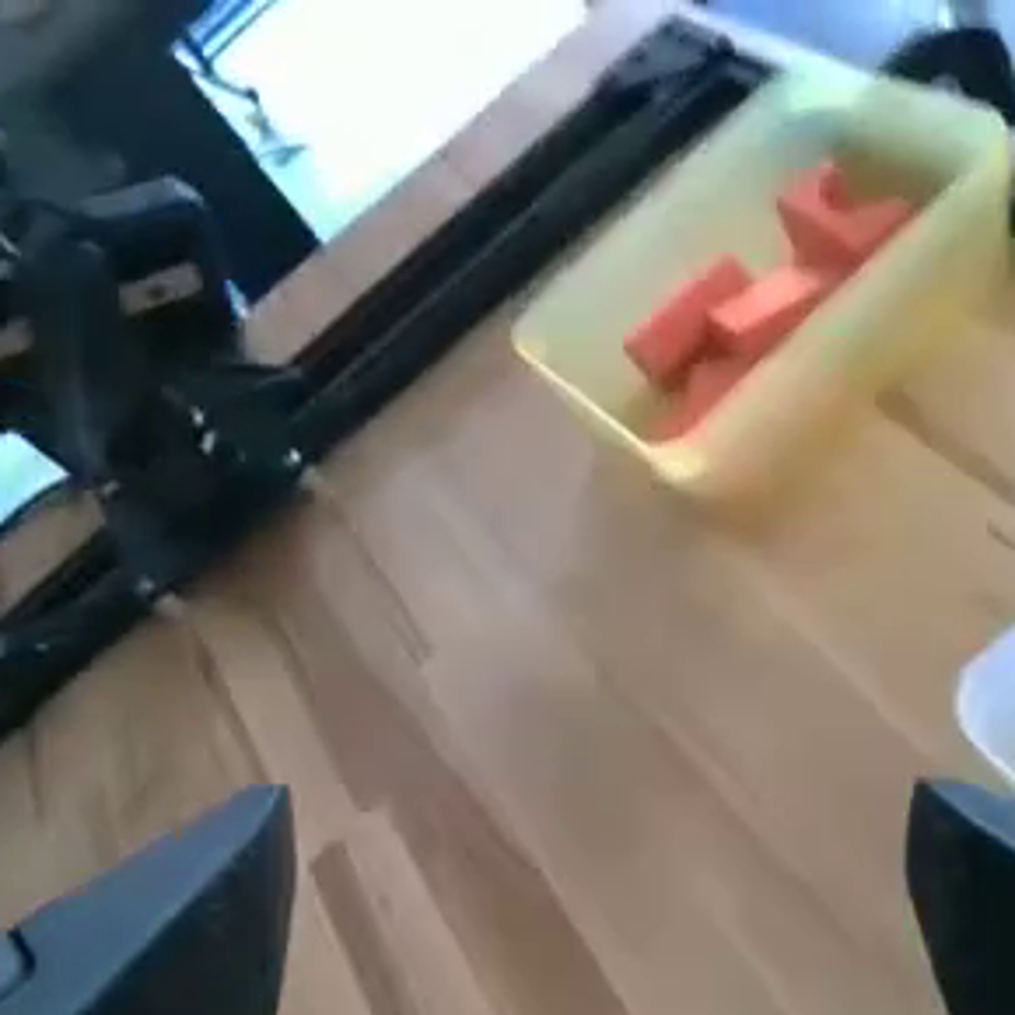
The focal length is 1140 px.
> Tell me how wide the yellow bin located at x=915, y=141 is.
It's about 7.8 inches across.
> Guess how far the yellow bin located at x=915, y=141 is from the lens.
18.3 inches from the camera.
